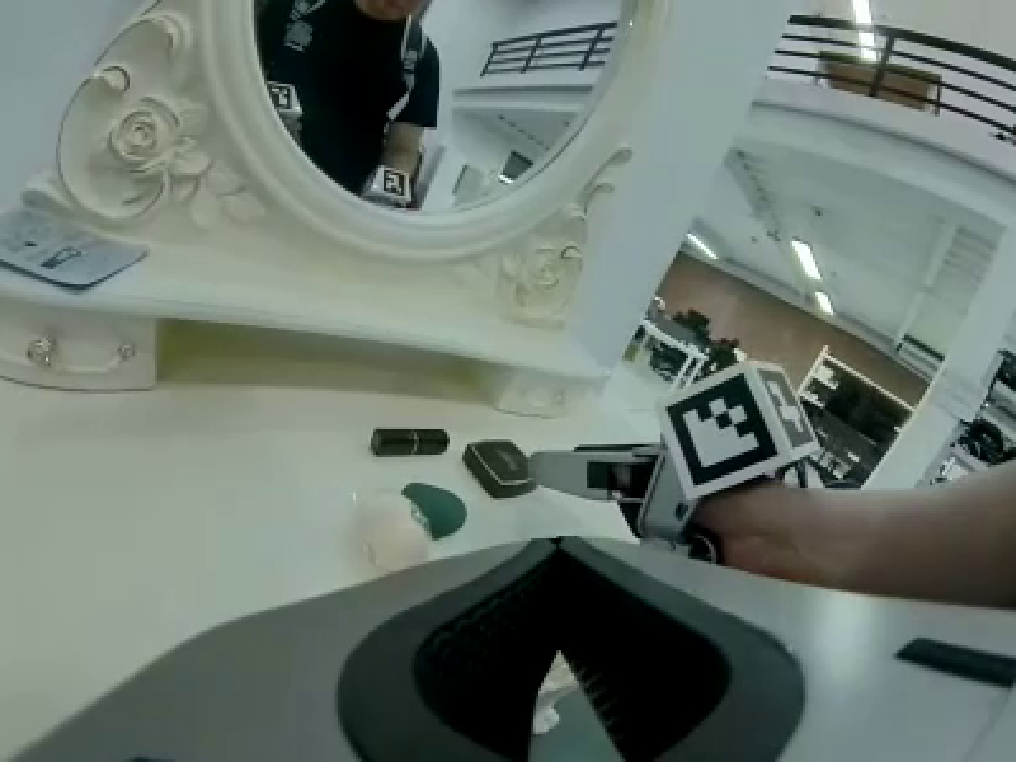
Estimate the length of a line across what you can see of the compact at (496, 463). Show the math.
True size ≈ 7.1 cm
Edges: (475, 442), (523, 490)
Apparent size = √((523 - 475)² + (490 - 442)²) = 68 px
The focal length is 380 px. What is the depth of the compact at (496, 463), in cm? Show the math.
Depth = focal length · true size / apparent size = 380 · 7.1 / 68 = 39.7 cm
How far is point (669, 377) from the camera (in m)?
4.927
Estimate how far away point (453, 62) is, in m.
4.223
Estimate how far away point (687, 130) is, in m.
0.624
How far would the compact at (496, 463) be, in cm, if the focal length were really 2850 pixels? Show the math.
Depth = focal length · true size / apparent size = 2850 · 7.1 / 68 = 297.6 cm
